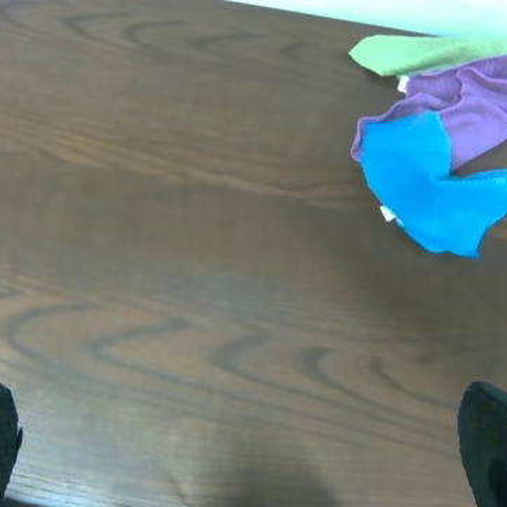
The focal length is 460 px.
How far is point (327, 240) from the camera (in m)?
0.564
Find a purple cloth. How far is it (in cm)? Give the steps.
Position in the image: (478, 93)
Endpoints: (433, 73), (456, 167)
Apparent size = √((456 - 433)² + (167 - 73)²) = 97 px
Real size ≈ 13.3 cm
Depth = focal length · real size / apparent size = 460 · 13.3 / 97 = 63.1 cm
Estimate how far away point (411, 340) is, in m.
0.519
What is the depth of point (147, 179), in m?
0.584
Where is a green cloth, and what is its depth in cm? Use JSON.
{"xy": [396, 55], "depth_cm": 67.4}
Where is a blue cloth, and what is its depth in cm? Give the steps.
Position in the image: (447, 206)
Endpoints: (364, 138), (495, 222)
Apparent size = √((495 - 364)² + (222 - 138)²) = 156 px
Real size ≈ 18.9 cm
Depth = focal length · real size / apparent size = 460 · 18.9 / 156 = 55.7 cm
